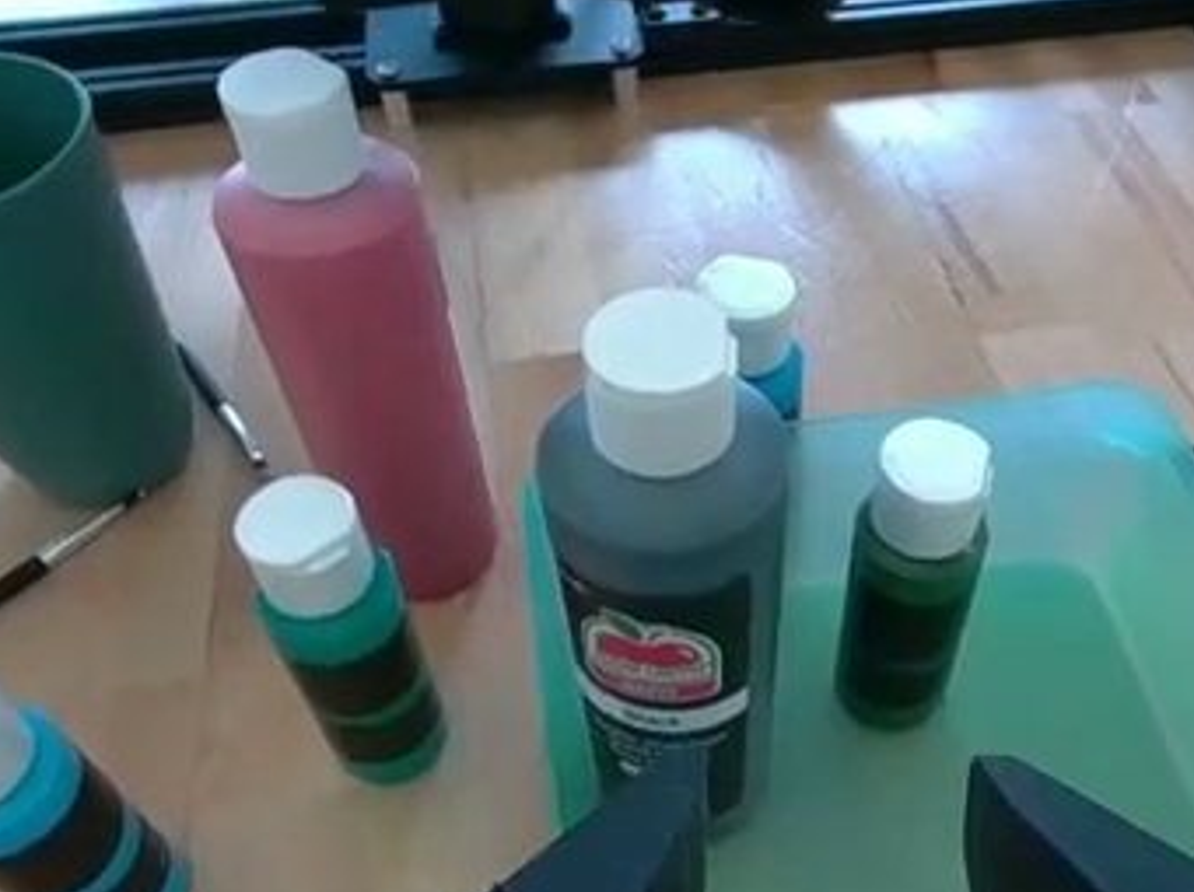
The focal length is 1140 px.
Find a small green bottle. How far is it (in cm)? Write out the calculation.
Position in the image: (915, 571)
Opposite edges: (849, 560), (976, 588)
Apparent size = √((976 - 849)² + (588 - 560)²) = 130 px
Real size ≈ 3.2 cm
Depth = focal length · real size / apparent size = 1140 · 3.2 / 130 = 28.1 cm
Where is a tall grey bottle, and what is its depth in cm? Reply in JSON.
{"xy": [660, 561], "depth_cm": 20.6}
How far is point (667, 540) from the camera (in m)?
0.204
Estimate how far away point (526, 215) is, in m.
0.483
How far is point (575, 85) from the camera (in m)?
0.540
